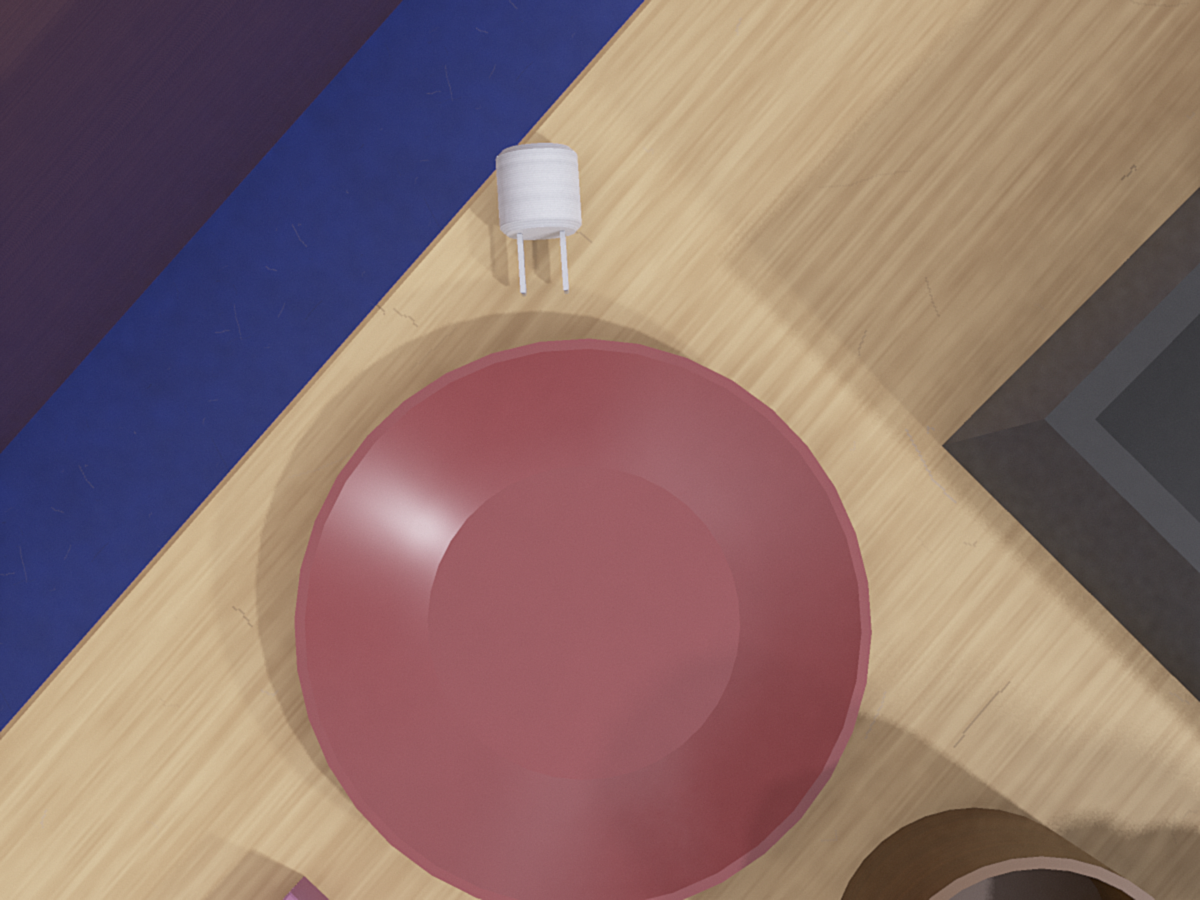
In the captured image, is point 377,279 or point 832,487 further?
point 377,279

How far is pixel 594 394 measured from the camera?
0.501m

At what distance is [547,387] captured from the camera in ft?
1.639

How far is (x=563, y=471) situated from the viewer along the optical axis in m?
0.512

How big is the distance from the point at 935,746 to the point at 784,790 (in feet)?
0.175

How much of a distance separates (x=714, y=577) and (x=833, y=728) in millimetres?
57

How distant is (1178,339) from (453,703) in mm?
245

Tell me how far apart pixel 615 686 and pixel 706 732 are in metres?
0.030

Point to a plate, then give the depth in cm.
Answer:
(583,625), 51.0 cm

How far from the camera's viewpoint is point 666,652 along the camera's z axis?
51.0 cm

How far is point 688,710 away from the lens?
509 mm

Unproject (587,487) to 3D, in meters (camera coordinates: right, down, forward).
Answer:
(-0.004, 0.011, 0.512)

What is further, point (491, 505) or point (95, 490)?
point (95, 490)

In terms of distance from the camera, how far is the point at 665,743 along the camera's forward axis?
20.01 inches

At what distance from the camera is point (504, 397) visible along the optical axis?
49.9 cm

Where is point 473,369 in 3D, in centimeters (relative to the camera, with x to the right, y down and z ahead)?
(-3.7, -2.3, 49.3)

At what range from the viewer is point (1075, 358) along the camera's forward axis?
0.436 meters

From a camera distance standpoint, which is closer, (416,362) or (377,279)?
(416,362)
